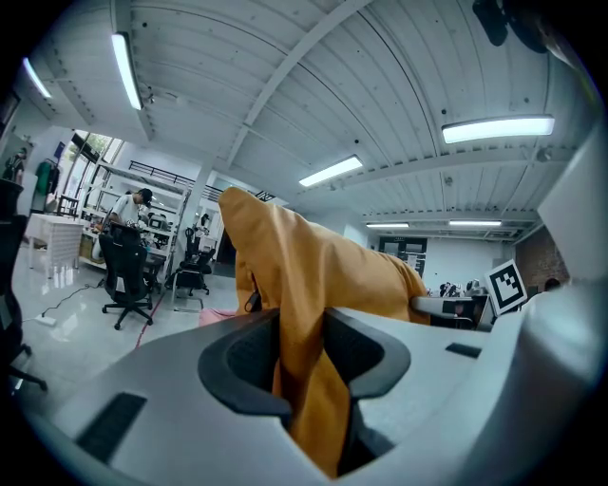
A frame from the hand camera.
Input: Please report the distance between the lens and the spot at pixel (281, 147). Use a full sentence.
Output: The spot at pixel (281, 147) has a depth from the camera of 1.95 meters.
Input: Depth ordering question: the spot at pixel (201, 157) in front of the spot at pixel (370, 146) relative to the camera?
Output: nope
Input: Depth order question: does the spot at pixel (198, 126) come after the spot at pixel (200, 291) going away from the camera?
Output: nope
Input: distance camera the spot at pixel (280, 188)
Use a full sentence.
Output: Relative to the camera, the spot at pixel (280, 188) sits at a depth of 3.70 meters.
